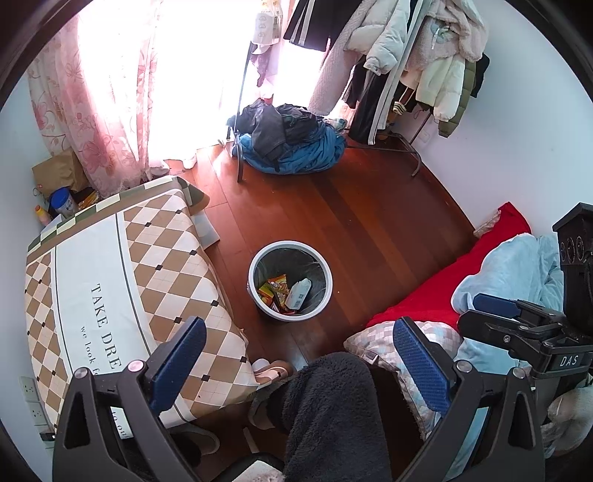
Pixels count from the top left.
dist the brown-and-cream diamond-pattern tablecloth at (122,282) to the spot at pixel (281,346) ... 59.4 centimeters.
closer to viewer the brown-and-cream diamond-pattern tablecloth at (122,282) vs the red-brown wooden floor at (371,223) ... The brown-and-cream diamond-pattern tablecloth.
the spot at pixel (365,184) behind the spot at pixel (360,368) (depth) ... 97.4 centimeters.
the spot at pixel (216,70) depth from viewpoint ... 74.1 centimeters.
the red-brown wooden floor at (371,223) to the spot at pixel (216,70) dist ... 110.9 centimeters.
the spot at pixel (373,439)-the spot at pixel (281,346) closer to camera ... The spot at pixel (373,439).
sensor-to-spot at pixel (313,217) distance ... 111.1 centimeters.
